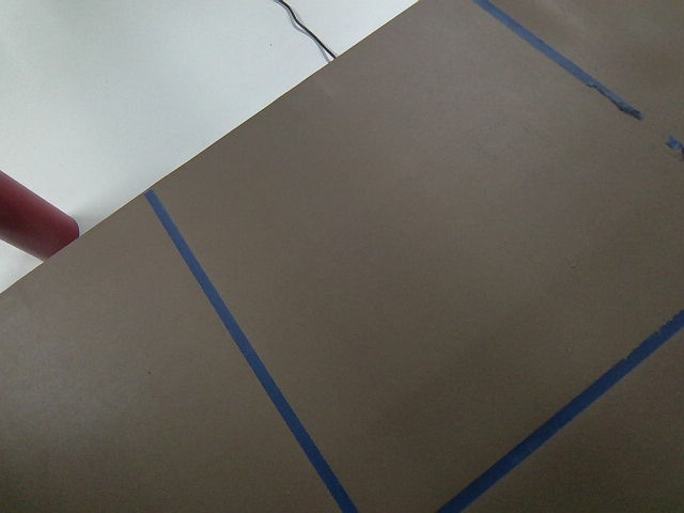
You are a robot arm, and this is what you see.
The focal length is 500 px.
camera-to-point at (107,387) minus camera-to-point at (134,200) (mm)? -69 millimetres
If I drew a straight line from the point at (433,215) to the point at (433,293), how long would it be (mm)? 73 millimetres
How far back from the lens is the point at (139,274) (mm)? 475 millimetres
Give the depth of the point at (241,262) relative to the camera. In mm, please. 462 millimetres
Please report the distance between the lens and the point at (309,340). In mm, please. 424 millimetres
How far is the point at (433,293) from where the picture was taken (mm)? 421 millimetres
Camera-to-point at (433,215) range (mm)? 447 millimetres
